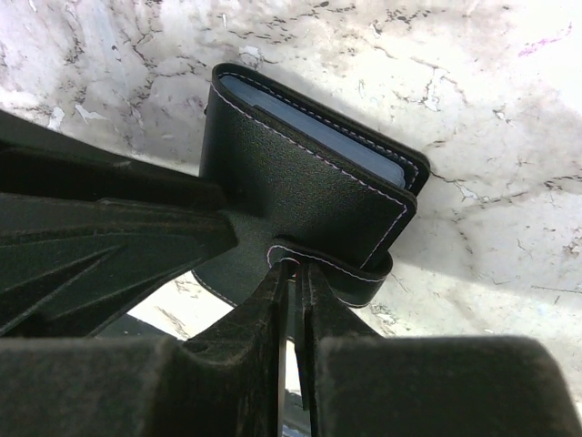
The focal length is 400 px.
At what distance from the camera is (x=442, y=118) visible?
109 millimetres

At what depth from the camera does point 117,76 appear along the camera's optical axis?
0.161 metres

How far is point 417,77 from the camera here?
10.6 centimetres

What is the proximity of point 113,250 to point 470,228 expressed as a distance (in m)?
0.111

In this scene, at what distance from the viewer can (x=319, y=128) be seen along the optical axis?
125 mm

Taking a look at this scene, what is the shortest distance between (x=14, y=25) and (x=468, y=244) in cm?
20.3

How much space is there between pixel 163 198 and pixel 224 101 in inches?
1.54

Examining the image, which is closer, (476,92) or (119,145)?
(476,92)

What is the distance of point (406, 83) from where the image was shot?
0.356ft

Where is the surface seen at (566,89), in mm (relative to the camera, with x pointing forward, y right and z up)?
(91, 67, 31)

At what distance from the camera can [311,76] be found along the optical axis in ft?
0.397

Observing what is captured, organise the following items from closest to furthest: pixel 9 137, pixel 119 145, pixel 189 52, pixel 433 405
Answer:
pixel 433 405 → pixel 9 137 → pixel 189 52 → pixel 119 145

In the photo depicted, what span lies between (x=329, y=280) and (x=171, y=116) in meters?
0.090

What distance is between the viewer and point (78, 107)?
18.6cm

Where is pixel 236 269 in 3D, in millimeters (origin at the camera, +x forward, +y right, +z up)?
(170, -23, -22)

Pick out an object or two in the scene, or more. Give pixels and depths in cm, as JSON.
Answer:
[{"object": "card holder", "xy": [291, 186], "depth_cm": 13.1}, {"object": "credit cards", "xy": [317, 129], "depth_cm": 12.5}]

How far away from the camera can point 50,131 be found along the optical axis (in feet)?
0.397

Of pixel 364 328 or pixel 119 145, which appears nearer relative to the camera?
pixel 364 328
